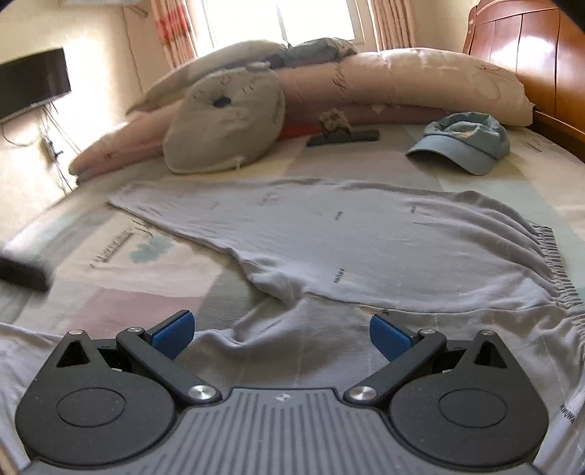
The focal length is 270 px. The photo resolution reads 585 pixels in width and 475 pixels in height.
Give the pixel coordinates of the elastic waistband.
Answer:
(553, 263)

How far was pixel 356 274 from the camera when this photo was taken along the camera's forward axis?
0.690 ft

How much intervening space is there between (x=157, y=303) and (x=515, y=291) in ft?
1.004

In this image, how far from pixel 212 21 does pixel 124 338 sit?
291.9cm

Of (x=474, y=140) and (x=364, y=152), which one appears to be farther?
(x=364, y=152)

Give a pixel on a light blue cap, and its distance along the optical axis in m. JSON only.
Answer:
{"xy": [464, 143], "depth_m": 0.350}

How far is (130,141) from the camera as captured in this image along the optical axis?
33.85 inches

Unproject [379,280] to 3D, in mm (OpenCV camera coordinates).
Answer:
(73, 22, 199)

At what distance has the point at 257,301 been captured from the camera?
213mm

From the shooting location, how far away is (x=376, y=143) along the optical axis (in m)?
0.495

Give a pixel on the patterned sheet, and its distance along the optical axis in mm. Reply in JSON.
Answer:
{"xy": [147, 277], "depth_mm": 281}

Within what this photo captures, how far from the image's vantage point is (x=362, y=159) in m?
0.428

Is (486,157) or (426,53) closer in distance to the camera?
(486,157)

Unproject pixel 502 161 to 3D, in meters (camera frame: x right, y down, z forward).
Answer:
(0.387, -0.159, 0.348)

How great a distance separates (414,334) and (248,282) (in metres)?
0.164

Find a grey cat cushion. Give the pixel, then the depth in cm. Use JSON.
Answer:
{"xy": [227, 120], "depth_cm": 53.7}

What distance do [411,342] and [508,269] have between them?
15.4 centimetres

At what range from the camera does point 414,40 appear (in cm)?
147.7

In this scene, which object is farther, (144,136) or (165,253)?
(144,136)

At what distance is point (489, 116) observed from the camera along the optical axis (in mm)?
385

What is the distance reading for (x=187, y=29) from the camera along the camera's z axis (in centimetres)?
170.6
